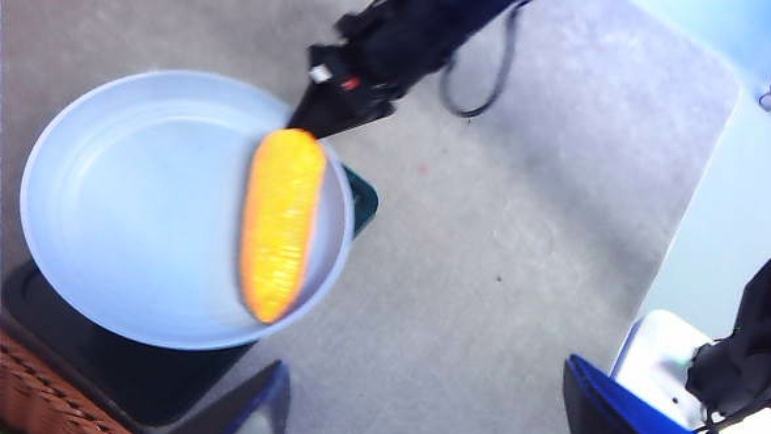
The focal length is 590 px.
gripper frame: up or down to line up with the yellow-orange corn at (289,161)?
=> down
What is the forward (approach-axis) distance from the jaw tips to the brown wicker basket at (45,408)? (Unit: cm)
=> 19.3 cm
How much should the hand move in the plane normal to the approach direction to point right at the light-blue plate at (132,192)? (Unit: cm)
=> left: 21.0 cm and down: 5.1 cm
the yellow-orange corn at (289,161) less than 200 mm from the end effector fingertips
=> no
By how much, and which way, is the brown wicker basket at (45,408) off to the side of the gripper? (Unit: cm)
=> left: 23.1 cm
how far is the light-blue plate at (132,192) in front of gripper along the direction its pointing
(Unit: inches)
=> 11.8 in
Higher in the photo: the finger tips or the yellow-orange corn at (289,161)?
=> the yellow-orange corn at (289,161)
